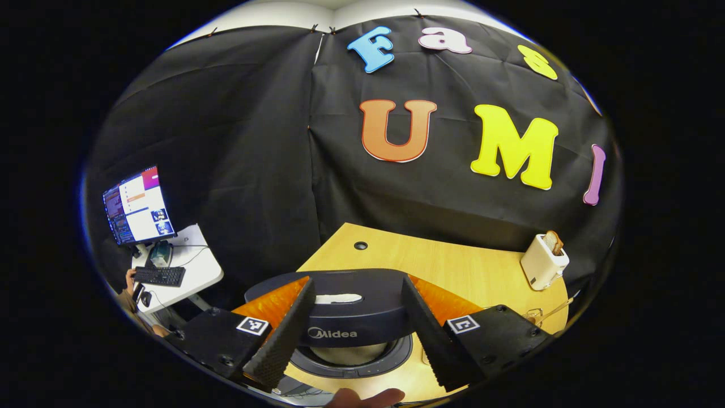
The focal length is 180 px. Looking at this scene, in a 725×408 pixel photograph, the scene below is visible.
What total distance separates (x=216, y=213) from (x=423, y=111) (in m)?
1.02

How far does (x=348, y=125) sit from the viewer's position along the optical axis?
2.218ft

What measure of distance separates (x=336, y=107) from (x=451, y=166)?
1.799 feet

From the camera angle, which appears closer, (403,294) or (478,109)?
(403,294)

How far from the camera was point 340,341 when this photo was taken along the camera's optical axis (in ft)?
0.34

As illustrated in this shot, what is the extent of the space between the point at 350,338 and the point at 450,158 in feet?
2.01

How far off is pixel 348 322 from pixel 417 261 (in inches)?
20.60

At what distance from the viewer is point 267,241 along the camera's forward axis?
33.90 inches

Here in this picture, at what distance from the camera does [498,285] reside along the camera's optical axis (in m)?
0.41

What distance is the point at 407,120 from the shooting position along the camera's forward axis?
1.860ft

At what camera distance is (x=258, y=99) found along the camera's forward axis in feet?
1.85

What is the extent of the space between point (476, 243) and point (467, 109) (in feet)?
1.92

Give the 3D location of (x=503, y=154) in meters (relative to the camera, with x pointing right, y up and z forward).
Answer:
(0.460, 0.189, 0.424)

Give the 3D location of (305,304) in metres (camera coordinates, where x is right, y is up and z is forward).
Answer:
(-0.039, -0.079, 0.106)

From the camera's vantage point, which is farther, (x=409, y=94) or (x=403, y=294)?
(x=409, y=94)

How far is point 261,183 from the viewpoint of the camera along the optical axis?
2.447 ft

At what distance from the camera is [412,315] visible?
0.10 meters

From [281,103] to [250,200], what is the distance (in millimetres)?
535

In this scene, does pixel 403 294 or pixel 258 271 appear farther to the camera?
pixel 258 271

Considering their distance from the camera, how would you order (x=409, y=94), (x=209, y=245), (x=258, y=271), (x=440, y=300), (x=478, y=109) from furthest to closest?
(x=258, y=271) → (x=209, y=245) → (x=409, y=94) → (x=478, y=109) → (x=440, y=300)

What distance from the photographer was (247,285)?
0.86 meters

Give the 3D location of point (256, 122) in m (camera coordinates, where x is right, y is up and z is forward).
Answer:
(-0.455, 0.420, 0.613)

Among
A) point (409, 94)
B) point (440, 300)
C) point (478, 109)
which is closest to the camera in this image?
point (440, 300)
